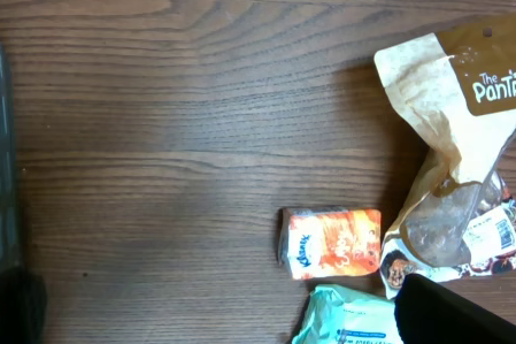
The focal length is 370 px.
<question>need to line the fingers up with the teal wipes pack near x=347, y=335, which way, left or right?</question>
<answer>Right</answer>
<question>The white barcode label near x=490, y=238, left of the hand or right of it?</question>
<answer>Right</answer>
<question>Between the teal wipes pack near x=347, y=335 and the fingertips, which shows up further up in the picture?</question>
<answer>The fingertips</answer>
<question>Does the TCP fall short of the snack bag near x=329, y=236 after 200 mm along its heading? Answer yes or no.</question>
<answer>No</answer>
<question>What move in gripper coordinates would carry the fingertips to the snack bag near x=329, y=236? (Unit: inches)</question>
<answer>Right 3 in / down 4 in / forward 6 in</answer>
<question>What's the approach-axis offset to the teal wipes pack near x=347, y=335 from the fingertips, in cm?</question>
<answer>Around 13 cm</answer>
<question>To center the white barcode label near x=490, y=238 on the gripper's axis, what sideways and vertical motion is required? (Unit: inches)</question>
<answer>Right 9 in / down 5 in</answer>
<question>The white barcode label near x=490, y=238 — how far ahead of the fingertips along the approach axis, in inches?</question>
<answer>Around 7 in</answer>
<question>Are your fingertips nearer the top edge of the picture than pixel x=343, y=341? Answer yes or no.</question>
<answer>Yes</answer>
